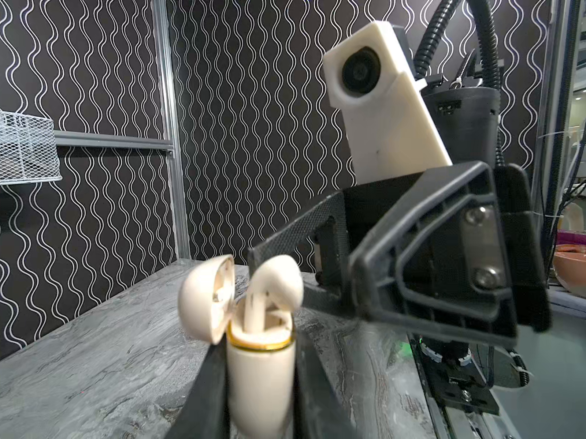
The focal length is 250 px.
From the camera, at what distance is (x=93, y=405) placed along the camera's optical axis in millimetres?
341

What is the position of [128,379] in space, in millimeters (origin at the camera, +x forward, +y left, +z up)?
(385, 270, -244)

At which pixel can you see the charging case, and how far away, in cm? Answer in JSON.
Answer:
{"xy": [260, 383], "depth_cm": 7.0}

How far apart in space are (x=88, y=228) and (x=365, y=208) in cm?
73.4

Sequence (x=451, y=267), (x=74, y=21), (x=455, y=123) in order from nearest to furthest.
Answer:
1. (x=451, y=267)
2. (x=455, y=123)
3. (x=74, y=21)

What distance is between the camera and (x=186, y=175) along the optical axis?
87.9 cm

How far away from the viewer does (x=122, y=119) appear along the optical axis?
0.671 metres

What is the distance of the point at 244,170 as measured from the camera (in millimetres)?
804

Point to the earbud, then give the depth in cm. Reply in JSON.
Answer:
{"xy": [278, 282], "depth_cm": 7.5}

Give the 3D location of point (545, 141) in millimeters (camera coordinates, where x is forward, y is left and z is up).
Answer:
(584, -531, 157)

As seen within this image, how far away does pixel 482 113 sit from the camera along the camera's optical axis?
178mm

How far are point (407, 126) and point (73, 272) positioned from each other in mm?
760

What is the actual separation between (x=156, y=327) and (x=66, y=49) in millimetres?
658

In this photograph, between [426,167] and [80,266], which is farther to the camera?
[80,266]

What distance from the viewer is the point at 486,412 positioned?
36.3 cm

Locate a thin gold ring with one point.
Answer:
[262, 346]

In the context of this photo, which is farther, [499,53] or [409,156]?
[499,53]

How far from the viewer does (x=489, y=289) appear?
103 mm

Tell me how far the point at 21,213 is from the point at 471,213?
0.735m

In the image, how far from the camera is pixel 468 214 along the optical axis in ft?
0.338
